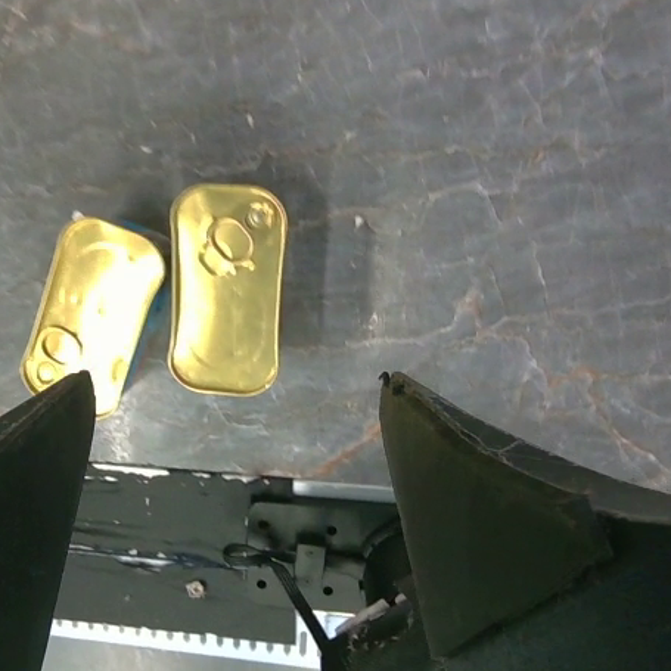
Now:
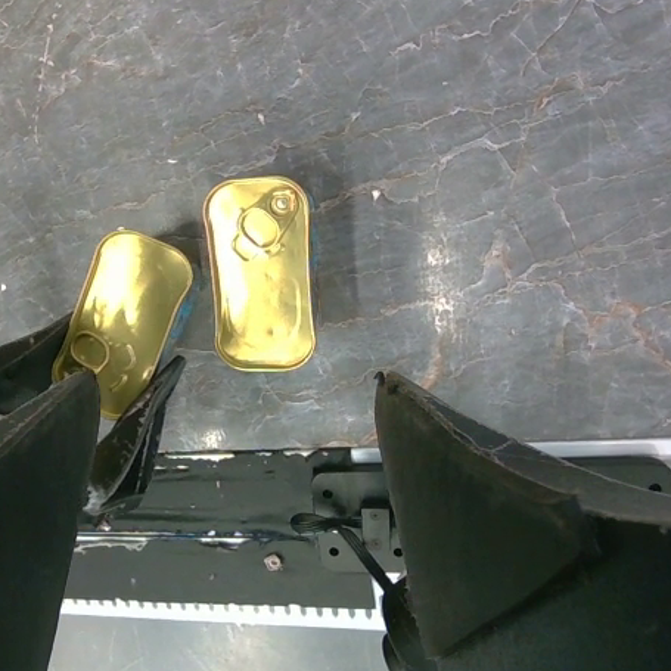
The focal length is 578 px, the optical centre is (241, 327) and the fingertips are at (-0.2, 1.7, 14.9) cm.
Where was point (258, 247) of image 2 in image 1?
[228, 260]
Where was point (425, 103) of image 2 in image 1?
[423, 136]
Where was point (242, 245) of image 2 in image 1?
[210, 255]
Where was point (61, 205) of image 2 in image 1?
[12, 176]
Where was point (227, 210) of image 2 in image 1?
[198, 215]
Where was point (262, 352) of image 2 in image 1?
[218, 373]
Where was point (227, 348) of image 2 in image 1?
[181, 364]
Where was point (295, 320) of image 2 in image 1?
[258, 344]
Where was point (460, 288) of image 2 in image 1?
[429, 330]
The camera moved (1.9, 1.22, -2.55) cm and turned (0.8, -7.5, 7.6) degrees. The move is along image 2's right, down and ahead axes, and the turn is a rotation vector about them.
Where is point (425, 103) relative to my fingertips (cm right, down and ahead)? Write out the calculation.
Match in image 1: (423, 136)
Lens distortion: small
With the camera's turn undone = (423, 136) rotated by (-0.8, 7.5, -7.6) degrees = (481, 107)
Parallax in x = 481 - 425 = 56 px
Pixels from centre = 481 - 241 = 240 px
Depth = (focal length × move right - pixels from centre × move ahead) / parallax = (578 × 1.9 - 240 × (-2.55)) / 56 = (1098.2 - (-612)) / 56 = 1710.2 / 56 = 30.5 cm
Right of the camera = (x - centre x) × depth / focal length = (425 - 241) × 30.5 / 578 = 9.7 cm
Down from the camera = (y - centre y) × depth / focal length = (103 - 327) × 30.5 / 578 = -11.8 cm
Offset = (right, down, depth) - fingertips = (9.7, -11.8, 30.5) - (-0.2, 1.7, 14.9) = (9.9, -13.5, 15.6) cm
Would closing now pinch that exact spot? no
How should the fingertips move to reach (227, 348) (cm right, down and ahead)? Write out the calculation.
Match in image 1: (181, 364)
Lens distortion: small
With the camera's turn undone = (181, 364) rotated by (-0.8, 7.5, -7.6) degrees = (263, 375)
Parallax in x = 263 - 227 = 36 px
Pixels from centre = 263 - 241 = 22 px
Depth = (focal length × move right - pixels from centre × move ahead) / parallax = (578 × 1.9 - 22 × (-2.55)) / 36 = (1098.2 - (-56.1)) / 36 = 1154.3 / 36 = 32.1 cm
Right of the camera = (x - centre x) × depth / focal length = (227 - 241) × 32.1 / 578 = -0.8 cm
Down from the camera = (y - centre y) × depth / focal length = (348 - 327) × 32.1 / 578 = 1.2 cm
Offset = (right, down, depth) - fingertips = (-0.8, 1.2, 32.1) - (-0.2, 1.7, 14.9) = (-0.6, -0.5, 17.2) cm
Would closing now pinch that exact spot? no
